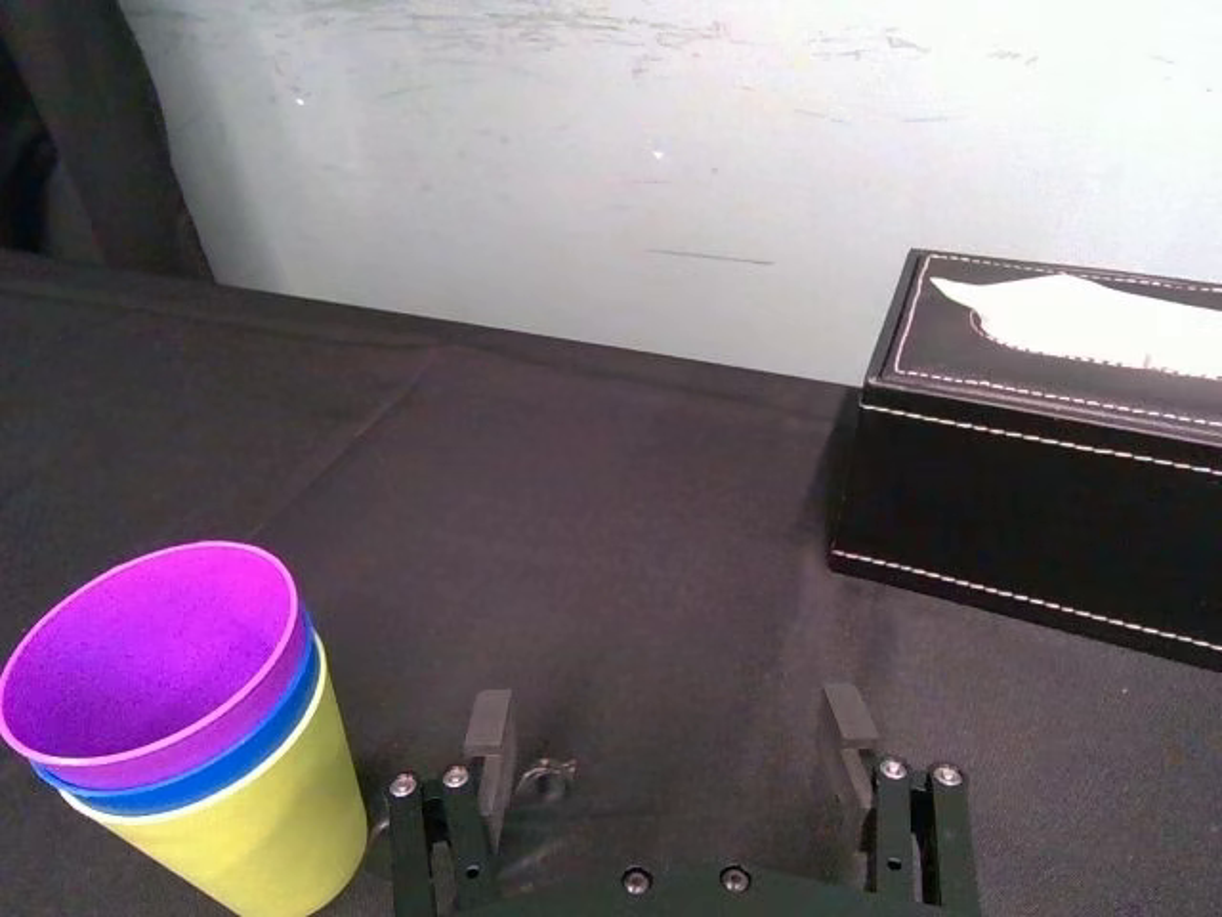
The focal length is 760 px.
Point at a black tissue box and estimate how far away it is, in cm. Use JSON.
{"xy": [1051, 459], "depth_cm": 25.2}
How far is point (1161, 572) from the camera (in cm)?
26.0
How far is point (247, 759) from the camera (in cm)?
16.7
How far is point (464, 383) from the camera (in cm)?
45.5
